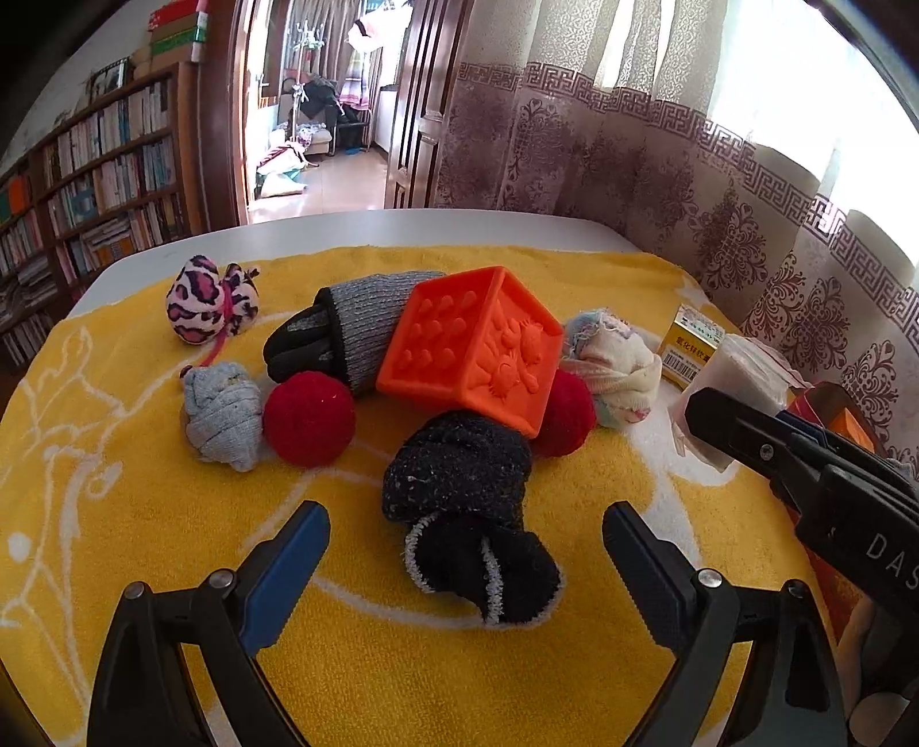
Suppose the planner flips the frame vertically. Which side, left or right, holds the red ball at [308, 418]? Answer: left
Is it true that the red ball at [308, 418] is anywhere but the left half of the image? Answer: no
